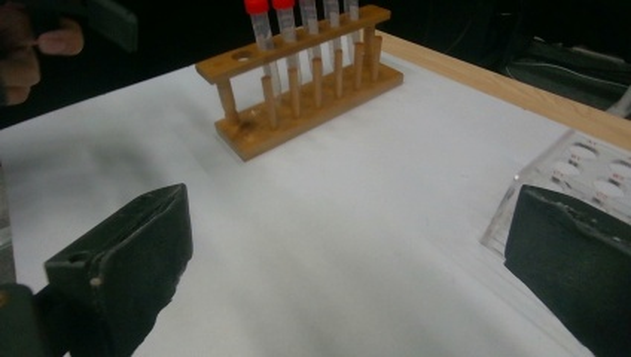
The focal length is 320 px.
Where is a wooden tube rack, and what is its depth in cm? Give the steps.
Pixel: (255, 128)
Endpoints: (225, 110), (380, 57)
Size in pixels = √((380 - 225)² + (110 - 57)²) = 164 px
True size ≈ 19.2 cm
Distance = focal length · true size / size in pixels = 320 · 19.2 / 164 = 37.5 cm
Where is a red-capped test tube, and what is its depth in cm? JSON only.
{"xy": [261, 24], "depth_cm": 30.6}
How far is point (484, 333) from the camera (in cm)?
20.6
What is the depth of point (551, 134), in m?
0.34
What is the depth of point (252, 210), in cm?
29.0
